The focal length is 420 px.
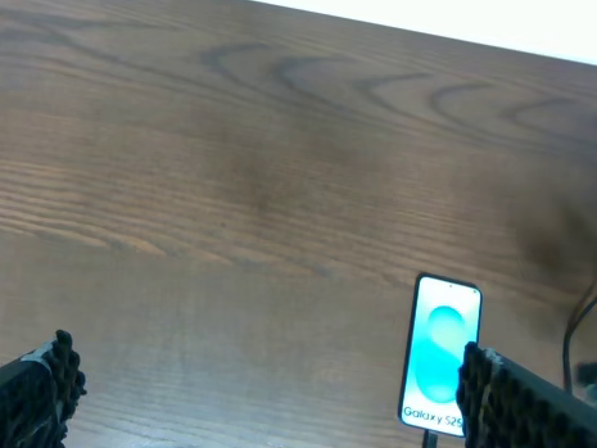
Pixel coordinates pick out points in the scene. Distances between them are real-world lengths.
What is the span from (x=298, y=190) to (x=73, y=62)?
12.29 inches

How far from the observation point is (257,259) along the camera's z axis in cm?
45.7

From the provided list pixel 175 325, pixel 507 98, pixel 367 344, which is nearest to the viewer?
pixel 175 325

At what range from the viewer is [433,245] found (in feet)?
1.631

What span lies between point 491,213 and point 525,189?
0.062 meters

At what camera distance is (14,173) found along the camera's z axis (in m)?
0.437

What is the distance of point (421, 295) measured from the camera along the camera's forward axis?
47.2 cm

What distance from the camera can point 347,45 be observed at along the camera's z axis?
554 millimetres

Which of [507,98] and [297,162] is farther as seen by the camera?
[507,98]

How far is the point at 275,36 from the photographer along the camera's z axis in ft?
1.770

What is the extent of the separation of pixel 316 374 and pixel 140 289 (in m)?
0.204

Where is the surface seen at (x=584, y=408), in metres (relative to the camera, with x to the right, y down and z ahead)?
(0.047, 0.031, 0.072)

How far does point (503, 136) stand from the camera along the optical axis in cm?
55.6

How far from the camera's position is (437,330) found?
0.463 m

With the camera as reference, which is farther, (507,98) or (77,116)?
(507,98)

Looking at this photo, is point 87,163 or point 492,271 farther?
point 492,271

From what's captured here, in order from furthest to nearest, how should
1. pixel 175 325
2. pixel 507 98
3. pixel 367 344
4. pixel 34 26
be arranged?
pixel 507 98
pixel 34 26
pixel 367 344
pixel 175 325

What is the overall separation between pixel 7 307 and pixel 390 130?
47.4 centimetres

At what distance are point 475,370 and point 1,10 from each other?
2.082 ft

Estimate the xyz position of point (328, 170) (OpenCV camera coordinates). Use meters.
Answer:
(0.034, -0.064, 0.500)

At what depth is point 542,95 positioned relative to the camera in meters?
0.584

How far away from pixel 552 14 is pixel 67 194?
24.61 inches

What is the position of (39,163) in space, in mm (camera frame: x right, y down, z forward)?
(-289, -67, 444)
